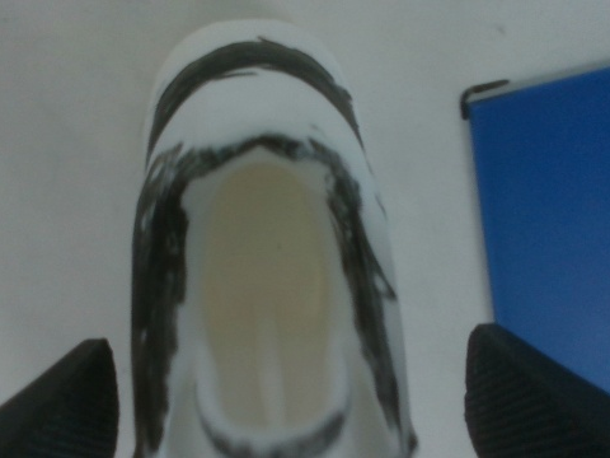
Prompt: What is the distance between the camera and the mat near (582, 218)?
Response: ~16.3 cm

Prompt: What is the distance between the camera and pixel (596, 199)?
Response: ~16.2 cm

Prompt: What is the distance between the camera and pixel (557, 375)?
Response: ~9.6 cm

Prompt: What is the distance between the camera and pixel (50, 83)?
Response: ~13.5 cm

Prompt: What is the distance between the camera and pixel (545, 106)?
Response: ~15.3 cm

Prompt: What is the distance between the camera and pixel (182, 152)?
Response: ~9.5 cm

